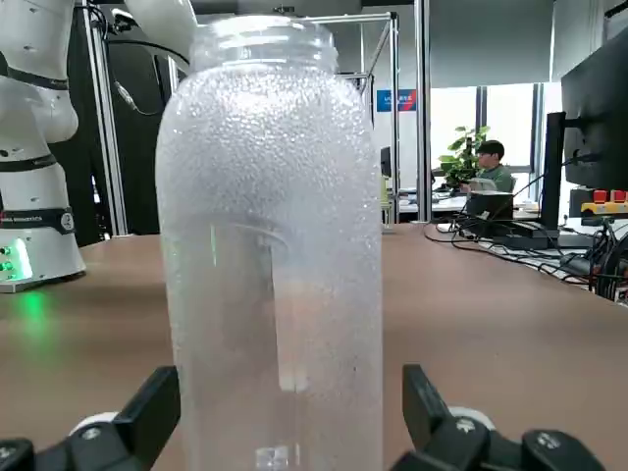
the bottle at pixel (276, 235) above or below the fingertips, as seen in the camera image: above
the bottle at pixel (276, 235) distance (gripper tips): 6.2 centimetres
